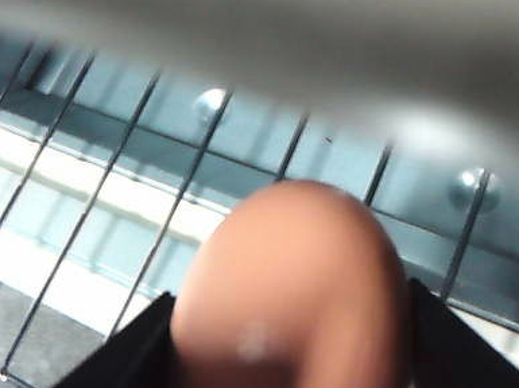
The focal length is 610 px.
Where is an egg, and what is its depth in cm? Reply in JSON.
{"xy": [289, 319], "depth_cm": 8.7}
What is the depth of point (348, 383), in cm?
8.5
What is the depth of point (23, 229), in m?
0.225
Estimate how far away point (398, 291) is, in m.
0.098
